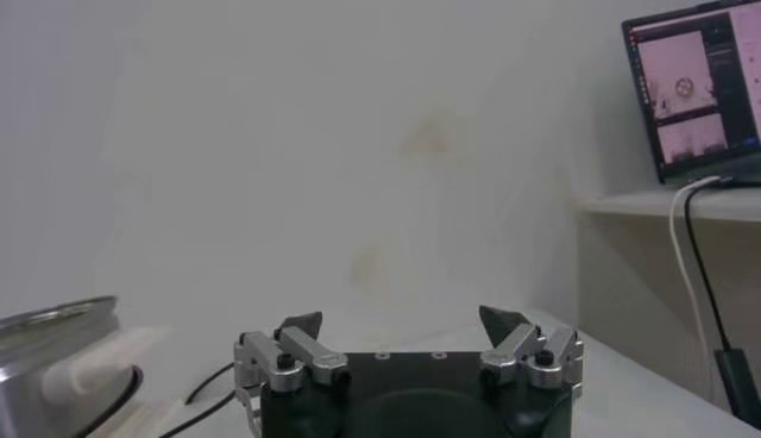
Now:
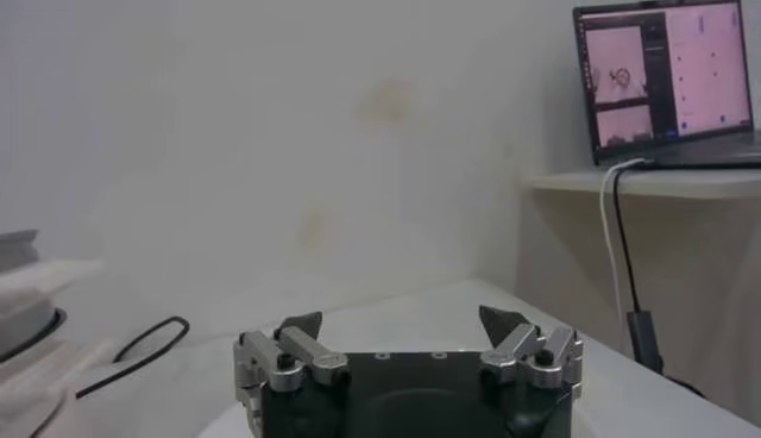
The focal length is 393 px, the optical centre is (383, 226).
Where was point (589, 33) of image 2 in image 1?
[642, 46]
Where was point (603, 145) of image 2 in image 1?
[668, 162]
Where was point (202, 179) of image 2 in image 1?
[258, 226]
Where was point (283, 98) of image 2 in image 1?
[330, 143]
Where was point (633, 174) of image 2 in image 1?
[708, 194]
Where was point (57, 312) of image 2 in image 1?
[135, 372]
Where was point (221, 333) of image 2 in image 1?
hidden
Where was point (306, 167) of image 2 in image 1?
[355, 208]
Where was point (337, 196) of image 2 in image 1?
[387, 235]
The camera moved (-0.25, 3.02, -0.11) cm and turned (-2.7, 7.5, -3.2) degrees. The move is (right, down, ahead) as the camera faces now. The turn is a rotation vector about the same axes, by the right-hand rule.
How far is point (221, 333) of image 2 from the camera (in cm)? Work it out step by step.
In image 1: hidden, so can't triangulate
Depth ≈ 61.9 cm
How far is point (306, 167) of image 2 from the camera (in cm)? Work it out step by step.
In image 1: (355, 208)
Lens distortion: small
Corrected for the turn = (355, 208) rotated by (2.7, -7.5, 3.2) degrees = (304, 186)
Shift in y = 186 - 167 = 19 px
Pixels from centre = 186 - 226 = -40 px
Depth = (focal length * move down - pixels from centre * move ahead) / shift = (393 * 3.02 - (-40) * (-0.11)) / 19 = (1186.86 - 4.4) / 19 = 1182.46 / 19 = 62.2 cm
